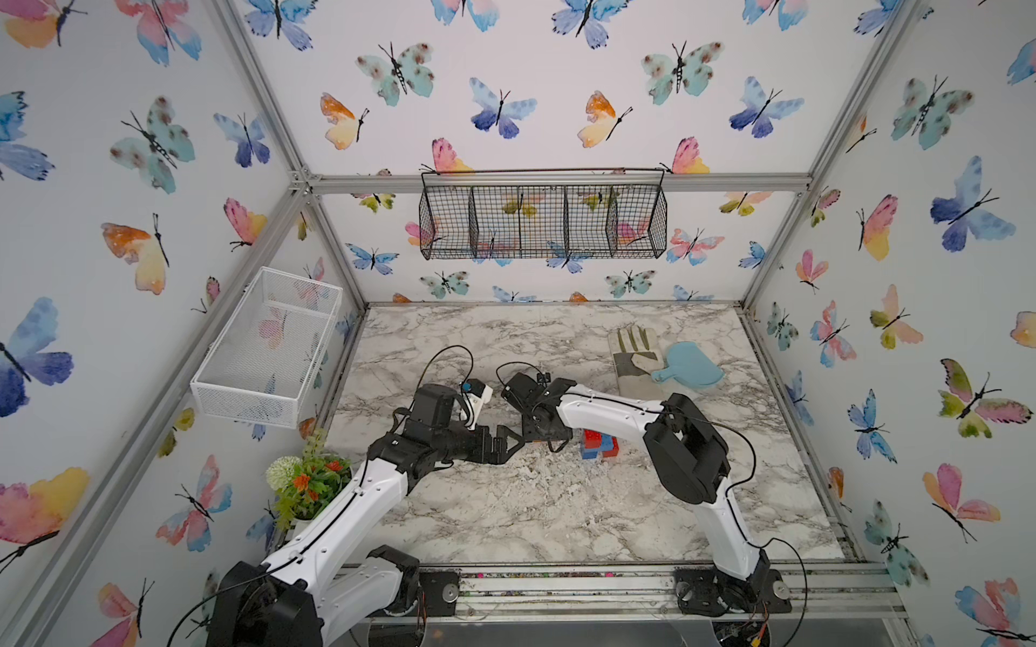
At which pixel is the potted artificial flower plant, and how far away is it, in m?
(304, 485), 0.691 m
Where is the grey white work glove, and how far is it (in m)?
(643, 344), 1.123 m
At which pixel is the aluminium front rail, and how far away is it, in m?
(594, 591), 0.764 m
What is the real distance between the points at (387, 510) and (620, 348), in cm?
75.2
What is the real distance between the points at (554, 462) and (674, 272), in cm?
64.6
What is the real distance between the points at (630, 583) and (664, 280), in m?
0.80
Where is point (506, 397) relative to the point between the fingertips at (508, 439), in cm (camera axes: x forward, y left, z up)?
-1.2, 0.3, 8.4
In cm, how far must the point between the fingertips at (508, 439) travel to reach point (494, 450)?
9.6
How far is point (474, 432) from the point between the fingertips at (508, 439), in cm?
10.4
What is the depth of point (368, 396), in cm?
103.2
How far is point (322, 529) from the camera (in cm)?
46.1
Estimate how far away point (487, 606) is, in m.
0.74
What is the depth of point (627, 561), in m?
0.80
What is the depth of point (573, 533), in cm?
82.5
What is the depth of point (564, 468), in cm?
91.0
